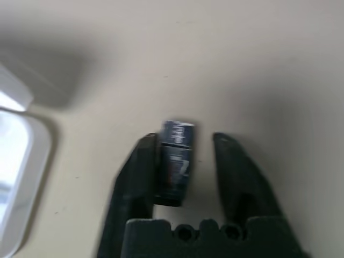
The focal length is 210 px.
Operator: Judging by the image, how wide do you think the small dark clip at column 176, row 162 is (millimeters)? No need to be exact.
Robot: 17 millimeters.
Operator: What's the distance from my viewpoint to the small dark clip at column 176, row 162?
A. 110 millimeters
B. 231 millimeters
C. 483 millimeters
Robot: A
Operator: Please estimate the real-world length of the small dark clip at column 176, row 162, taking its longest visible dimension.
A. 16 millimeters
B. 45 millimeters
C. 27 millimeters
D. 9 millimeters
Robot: B
